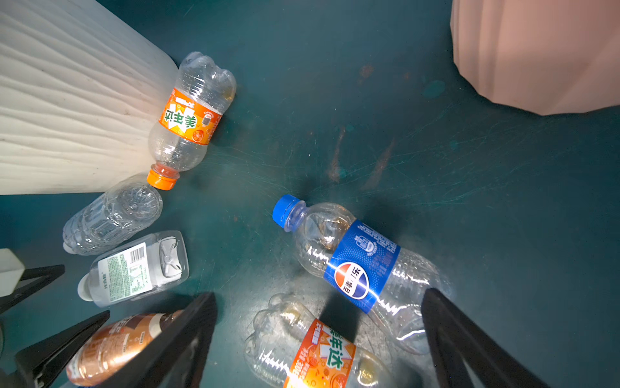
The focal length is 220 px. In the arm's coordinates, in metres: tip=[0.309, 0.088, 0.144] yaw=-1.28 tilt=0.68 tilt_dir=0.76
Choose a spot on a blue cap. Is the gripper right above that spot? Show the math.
Blue cap: at (287, 202)
Where the gripper would land: (343, 261)
Error right in the picture ~ -0.055 m
Error up in the picture ~ 0.043 m
Picture right, in the arm's axes = (cos(yaw), sin(yaw)) = (cos(-1.28), sin(-1.28)) = (0.287, -0.958)
Picture up, in the arm's axes = (-sin(yaw), cos(yaw)) = (0.958, 0.287)
Move = error right * picture right + error up * picture up = -0.055 * (0.287, -0.958) + 0.043 * (0.958, 0.287) = (0.025, 0.065) m
Target = tip + move = (0.309, 0.088) + (0.025, 0.065) = (0.334, 0.153) m
Distance to move = sqrt(0.025**2 + 0.065**2) = 0.070 m
Lined up (within 0.02 m)? 0.070 >= 0.02, so no
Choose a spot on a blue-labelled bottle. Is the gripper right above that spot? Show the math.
Blue-labelled bottle: at (382, 275)
Where the gripper would land: (343, 261)
Error right in the picture ~ 0.028 m
Error up in the picture ~ -0.007 m
Picture right, in the arm's axes = (cos(yaw), sin(yaw)) = (cos(-1.28), sin(-1.28)) = (0.287, -0.958)
Picture up, in the arm's axes = (-sin(yaw), cos(yaw)) = (0.958, 0.287)
Move = error right * picture right + error up * picture up = 0.028 * (0.287, -0.958) + (-0.007) * (0.958, 0.287) = (0.001, -0.029) m
Target = tip + move = (0.309, 0.088) + (0.001, -0.029) = (0.310, 0.059) m
Distance to move = sqrt(0.001**2 + (-0.029)**2) = 0.029 m
Lined up (within 0.02 m)? 0.029 >= 0.02, so no
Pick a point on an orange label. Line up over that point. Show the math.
Orange label: at (321, 364)
Where the gripper would land: (343, 261)
Error right in the picture ~ -0.019 m
Error up in the picture ~ -0.075 m
Picture right, in the arm's axes = (cos(yaw), sin(yaw)) = (cos(-1.28), sin(-1.28)) = (0.287, -0.958)
Picture up, in the arm's axes = (-sin(yaw), cos(yaw)) = (0.958, 0.287)
Move = error right * picture right + error up * picture up = -0.019 * (0.287, -0.958) + (-0.075) * (0.958, 0.287) = (-0.077, -0.003) m
Target = tip + move = (0.309, 0.088) + (-0.077, -0.003) = (0.232, 0.085) m
Distance to move = sqrt((-0.077)**2 + (-0.003)**2) = 0.077 m
Lined up to begin with (within 0.02 m)? 0.077 >= 0.02, so no
